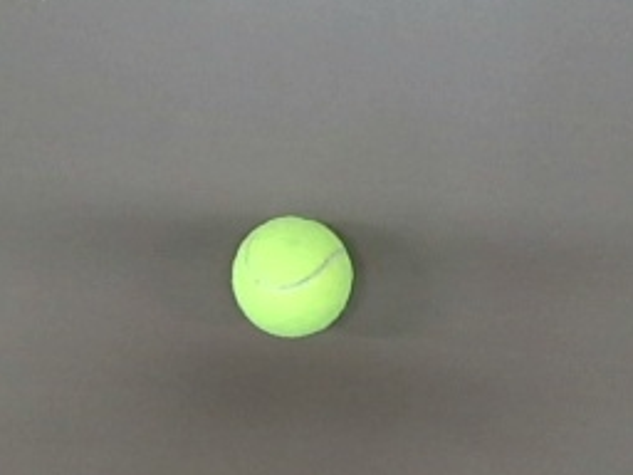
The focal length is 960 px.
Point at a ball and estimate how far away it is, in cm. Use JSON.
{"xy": [290, 275], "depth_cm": 49.7}
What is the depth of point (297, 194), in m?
0.546
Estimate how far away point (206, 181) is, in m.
0.547
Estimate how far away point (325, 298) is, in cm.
50.6
